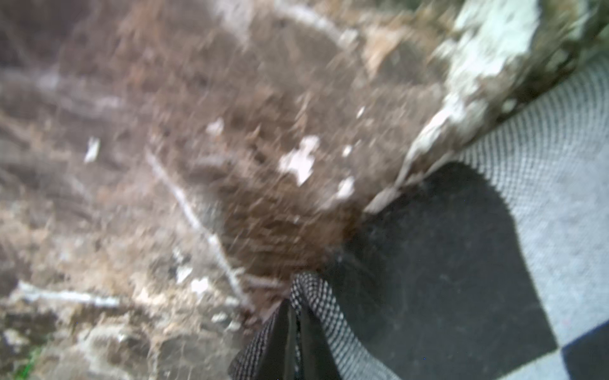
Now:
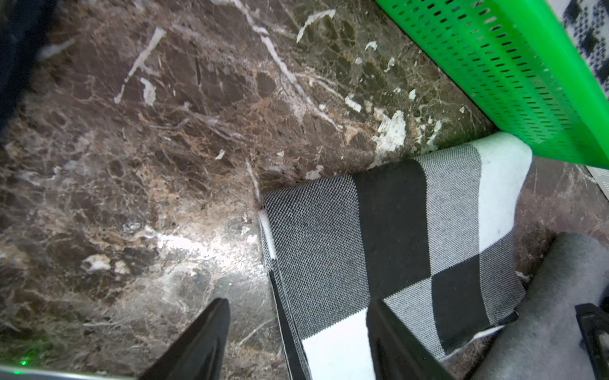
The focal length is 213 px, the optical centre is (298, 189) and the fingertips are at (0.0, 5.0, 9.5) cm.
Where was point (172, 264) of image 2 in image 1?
[85, 328]
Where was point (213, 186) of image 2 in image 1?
[102, 208]
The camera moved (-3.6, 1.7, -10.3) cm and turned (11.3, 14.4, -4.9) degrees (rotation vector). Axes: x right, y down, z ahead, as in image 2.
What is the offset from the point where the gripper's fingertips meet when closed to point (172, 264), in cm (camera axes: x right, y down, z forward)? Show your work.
Match in image 1: (85, 328)
Lens distortion: small
With the camera's turn undone = (85, 328) rotated by (-11.3, -14.4, 4.9) degrees = (-166, 452)
Disparity in x = -166 − 172 = -338 px
Pixels from centre = -166 − 298 = -464 px
Depth = (focal length × move right − pixels from centre × move ahead) / disparity = (213 × (-3.6) − (-464) × (-10.3)) / (-338) = (-766.8 − 4779.2) / (-338) = -5546 / (-338) = 16.4 cm
Right of the camera ≈ -9.7 cm
Down from the camera ≈ 5.5 cm
Offset = (right, down, depth) − fingertips = (-9.7, 5.5, 16.4) − (0.0, 5.0, 9.5) = (-9.7, 0.5, 6.9) cm
Would the fingertips close on that exact spot? no
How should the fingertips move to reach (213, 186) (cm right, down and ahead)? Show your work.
Match in image 1: (102, 208)
Lens distortion: small
With the camera's turn undone = (102, 208) rotated by (-11.3, -14.4, 4.9) degrees = (-46, 240)
Disparity in x = -46 − 213 = -259 px
Pixels from centre = -46 − 298 = -344 px
Depth = (focal length × move right − pixels from centre × move ahead) / disparity = (213 × (-3.6) − (-344) × (-10.3)) / (-259) = (-766.8 − 3543.2) / (-259) = -4310 / (-259) = 16.6 cm
Right of the camera = (x − centre x) × depth / focal length = (213 − 298) × 16.6 / 213 = -6.6 cm
Down from the camera = (y − centre y) × depth / focal length = (186 − 189) × 16.6 / 213 = -0.2 cm
Offset = (right, down, depth) − fingertips = (-6.6, -0.2, 16.6) − (0.0, 5.0, 9.5) = (-6.6, -5.2, 7.1) cm
Would the fingertips close on that exact spot? no
